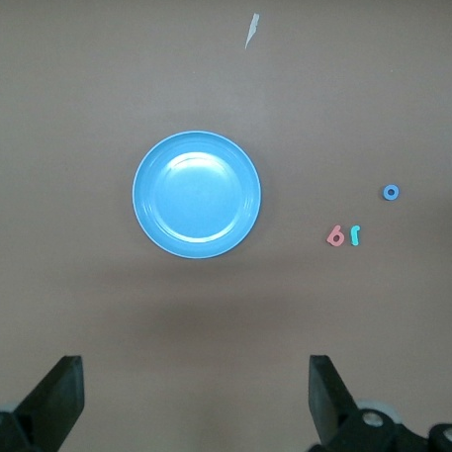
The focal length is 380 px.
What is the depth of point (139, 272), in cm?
62.8
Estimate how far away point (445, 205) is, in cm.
62.7
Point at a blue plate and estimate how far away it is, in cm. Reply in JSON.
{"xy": [197, 184], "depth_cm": 60.9}
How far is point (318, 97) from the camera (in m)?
0.603
